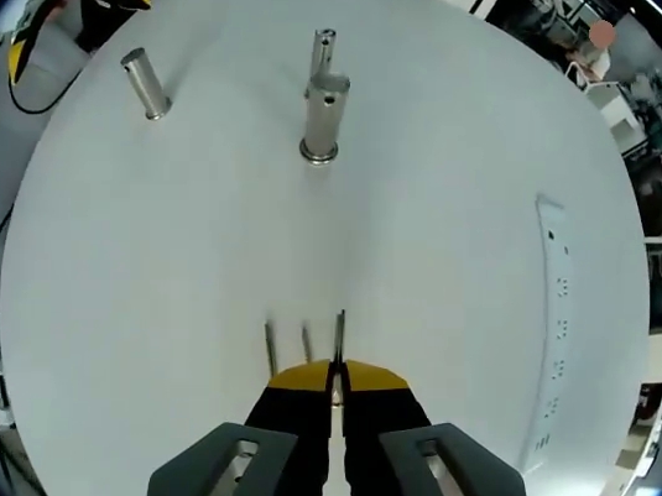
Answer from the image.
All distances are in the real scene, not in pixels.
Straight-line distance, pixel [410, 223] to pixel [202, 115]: 17.7 centimeters.
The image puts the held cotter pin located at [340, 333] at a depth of 14.8 centimeters.
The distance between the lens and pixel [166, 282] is 14.0 centimeters.
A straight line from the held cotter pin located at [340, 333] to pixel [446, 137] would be 18.0 centimeters long.
